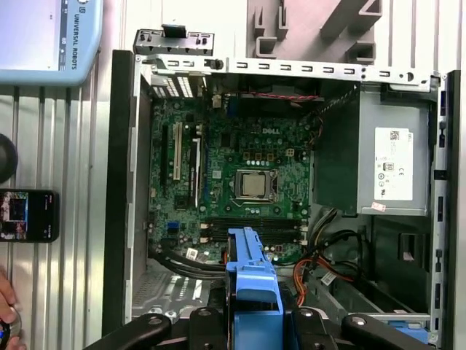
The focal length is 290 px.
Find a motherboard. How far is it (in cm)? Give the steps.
Position in the image: (230, 168)
Opposite edges: (150, 178), (308, 181)
Span in the image = sqrt((308 - 150)^2 + (181 - 178)^2) = 158 px
Physical span: about 24.2 cm
Depth = focal length * physical span / span in the image = 290 * 24.2 / 158 = 44.4 cm
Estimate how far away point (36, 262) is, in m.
0.44
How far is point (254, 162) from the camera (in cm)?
43.6
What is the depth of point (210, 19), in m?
0.46
